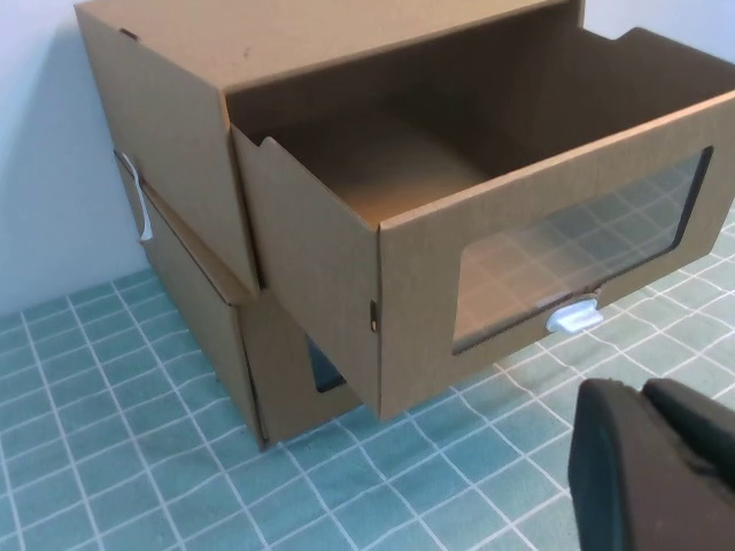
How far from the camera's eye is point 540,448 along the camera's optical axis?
0.504 m

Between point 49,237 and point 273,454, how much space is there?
31.7 centimetres

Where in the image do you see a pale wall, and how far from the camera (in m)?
(45, 172), 0.623 m

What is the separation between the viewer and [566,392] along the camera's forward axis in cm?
54.8

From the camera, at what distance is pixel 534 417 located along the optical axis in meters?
0.529

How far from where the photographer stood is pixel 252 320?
1.470 ft

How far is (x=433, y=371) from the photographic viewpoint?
37.0 centimetres

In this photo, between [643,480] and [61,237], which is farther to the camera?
[61,237]

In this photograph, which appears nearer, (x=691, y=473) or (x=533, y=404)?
(x=691, y=473)

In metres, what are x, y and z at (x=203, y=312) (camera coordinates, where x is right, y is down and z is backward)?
(-0.119, 0.022, -0.530)

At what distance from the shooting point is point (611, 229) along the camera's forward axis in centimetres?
44.9

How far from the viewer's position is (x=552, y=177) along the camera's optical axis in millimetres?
333

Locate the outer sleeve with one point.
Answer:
(172,125)

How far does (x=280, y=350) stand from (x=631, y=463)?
397mm

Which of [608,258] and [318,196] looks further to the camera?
[608,258]

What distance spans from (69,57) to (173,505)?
0.371 metres

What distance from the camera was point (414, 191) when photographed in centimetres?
55.1

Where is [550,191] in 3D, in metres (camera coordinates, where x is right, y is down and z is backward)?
(0.092, -0.045, -0.339)
